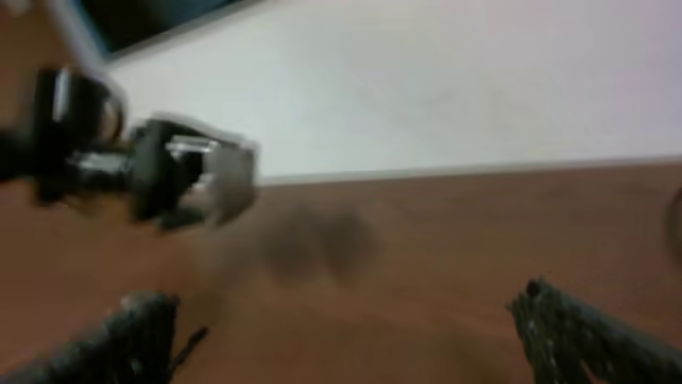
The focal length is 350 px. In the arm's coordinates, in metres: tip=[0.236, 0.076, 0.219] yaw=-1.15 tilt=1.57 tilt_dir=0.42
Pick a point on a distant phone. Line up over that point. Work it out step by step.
Distant phone: at (229, 176)
Where the gripper would land: below the image
Error right in the image ~ -0.125 m
Error up in the image ~ 0.254 m
Image right, in the arm's axes = (cos(yaw), sin(yaw)) = (cos(-1.15), sin(-1.15)) = (0.408, -0.913)
Image up, in the arm's axes = (-sin(yaw), cos(yaw)) = (0.913, 0.408)
Move = error right * image right + error up * image up = -0.125 * (0.408, -0.913) + 0.254 * (0.913, 0.408) = (0.181, 0.218) m
New position = tip + move = (0.236, 0.076) + (0.181, 0.218) = (0.417, 0.294) m
Distance to move = sqrt(0.181**2 + 0.218**2) = 0.283 m
Lined up already (within 0.02 m)? 0.283 >= 0.02, so no
